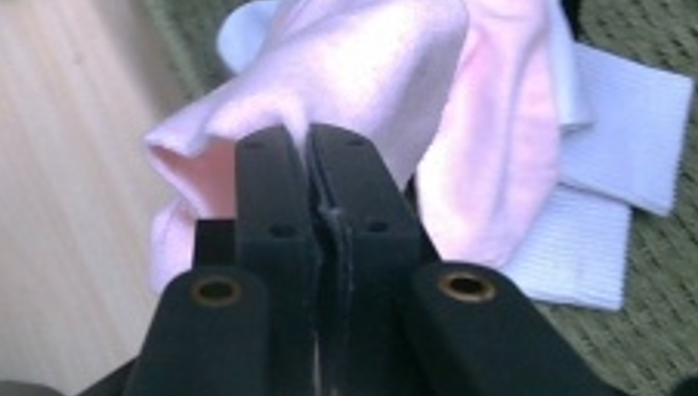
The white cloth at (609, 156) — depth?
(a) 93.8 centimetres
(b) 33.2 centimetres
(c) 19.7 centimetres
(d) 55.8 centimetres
(b) 33.2 centimetres
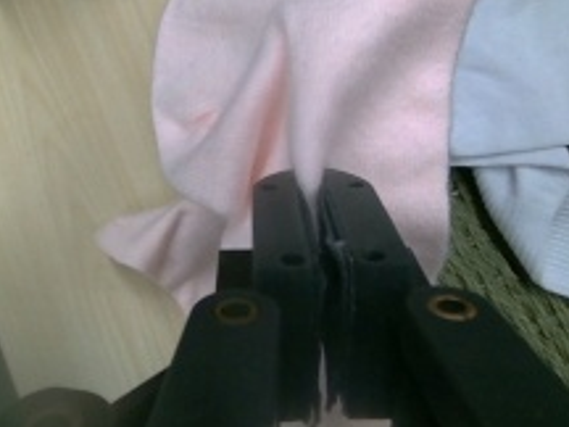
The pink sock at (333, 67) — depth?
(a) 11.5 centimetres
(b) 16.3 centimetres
(a) 11.5 centimetres
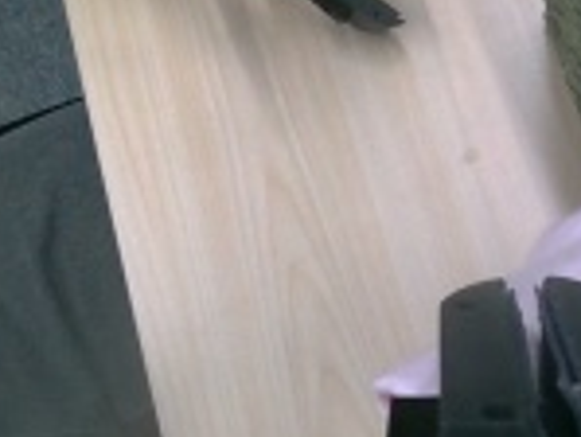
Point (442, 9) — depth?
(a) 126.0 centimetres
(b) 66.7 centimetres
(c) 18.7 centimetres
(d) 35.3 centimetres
(d) 35.3 centimetres
